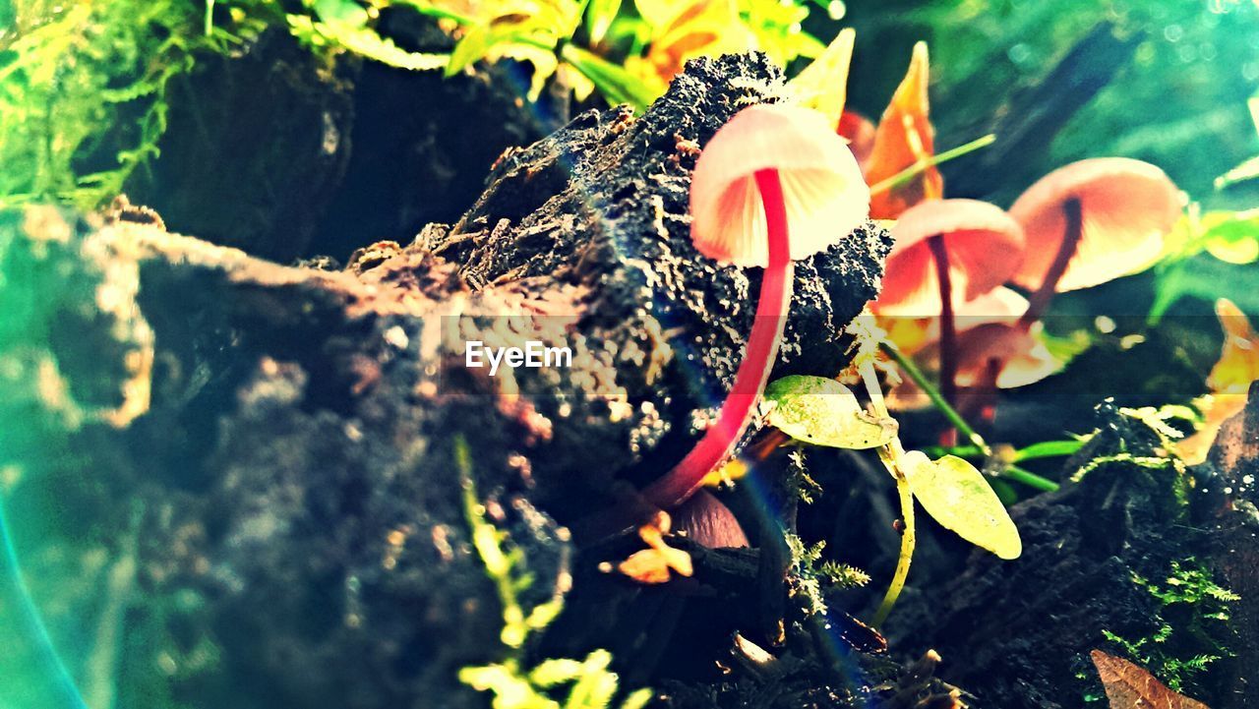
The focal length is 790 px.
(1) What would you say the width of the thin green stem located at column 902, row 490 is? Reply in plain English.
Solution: Something like 2 millimeters.
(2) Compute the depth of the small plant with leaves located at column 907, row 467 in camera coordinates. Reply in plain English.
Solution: Roughly 97 millimeters from the viewpoint.
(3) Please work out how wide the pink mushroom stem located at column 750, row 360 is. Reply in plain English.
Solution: Maybe 3 millimeters.
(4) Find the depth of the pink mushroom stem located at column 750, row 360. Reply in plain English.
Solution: Its depth is about 85 millimeters.
